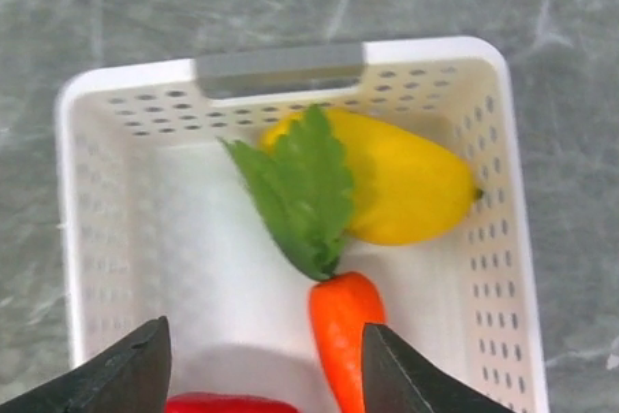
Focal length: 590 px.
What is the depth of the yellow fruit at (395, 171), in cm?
29.5
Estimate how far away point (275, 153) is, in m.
0.29
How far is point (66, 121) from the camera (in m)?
0.27
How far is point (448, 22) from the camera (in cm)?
35.9
